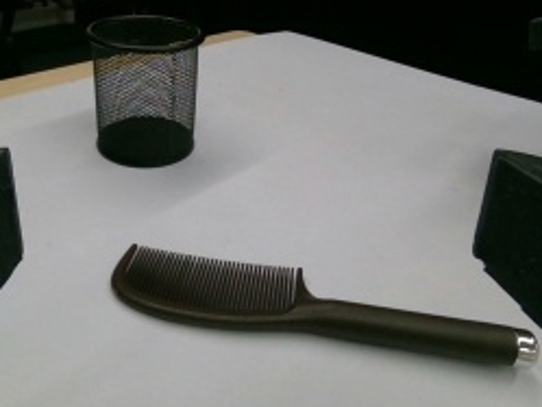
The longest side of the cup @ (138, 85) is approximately 12.8 centimetres.
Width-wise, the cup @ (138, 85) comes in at 7.4 centimetres.
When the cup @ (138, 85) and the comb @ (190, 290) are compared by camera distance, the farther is the cup.
